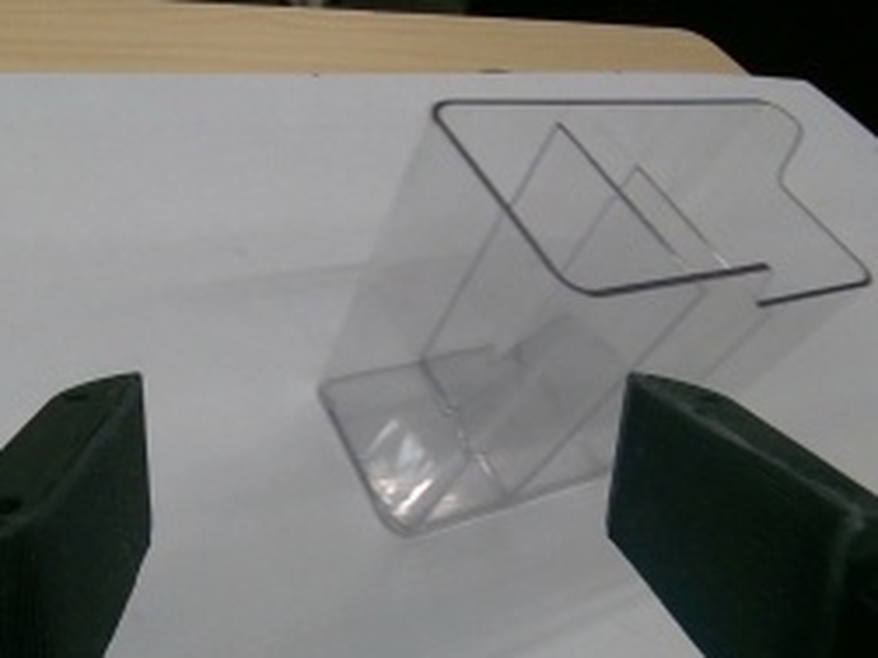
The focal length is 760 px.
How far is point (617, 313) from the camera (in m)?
0.15
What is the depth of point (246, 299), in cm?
26.0
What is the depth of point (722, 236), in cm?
23.9
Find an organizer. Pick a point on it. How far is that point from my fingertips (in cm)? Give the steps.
Where the fingertips would meet: at (400, 433), depth ≈ 11.2 cm
Organizer: at (603, 250), depth ≈ 18.5 cm
Forward = object depth − fingertip depth = 18.5 − 11.2 = 7.3 cm
Right of the fingertips ≈ 5.6 cm
Down from the fingertips ≈ -4.4 cm
Total distance = √(forward² + right² + down²) = √(7.3² + 5.6² + (-4.4)²) = 10.2 cm
